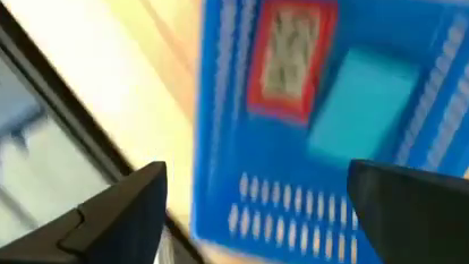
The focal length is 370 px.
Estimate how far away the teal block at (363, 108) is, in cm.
18.3
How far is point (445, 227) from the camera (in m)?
0.067
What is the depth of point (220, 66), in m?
0.165
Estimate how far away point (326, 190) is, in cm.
23.3
